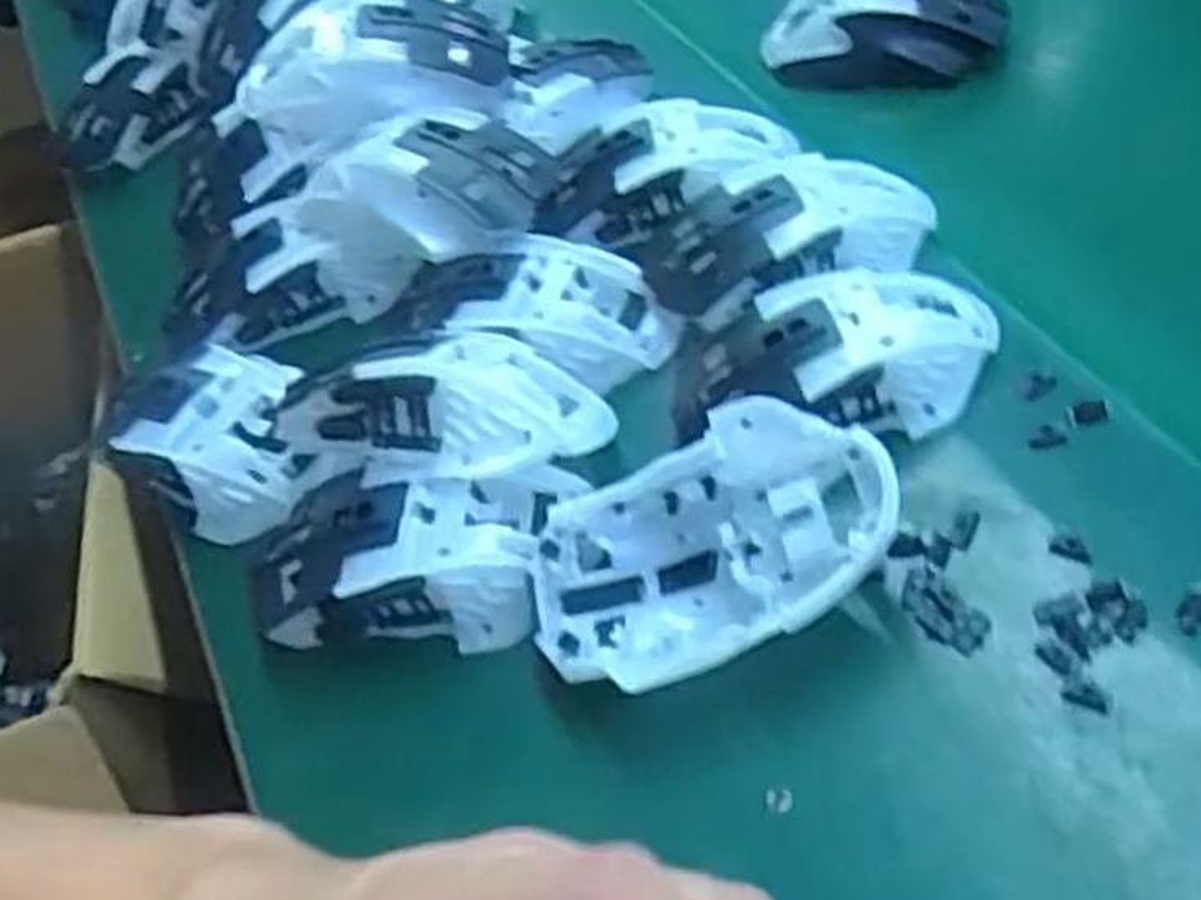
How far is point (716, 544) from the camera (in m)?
0.345
